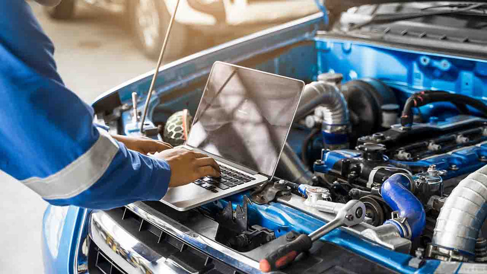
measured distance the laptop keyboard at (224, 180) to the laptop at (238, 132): 0.6 feet
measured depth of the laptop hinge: 7.1 feet
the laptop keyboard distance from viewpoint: 6.7 feet
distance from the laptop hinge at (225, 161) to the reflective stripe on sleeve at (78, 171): 1.9 feet
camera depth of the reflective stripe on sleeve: 5.5 feet
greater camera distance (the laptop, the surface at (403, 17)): The surface at (403, 17)
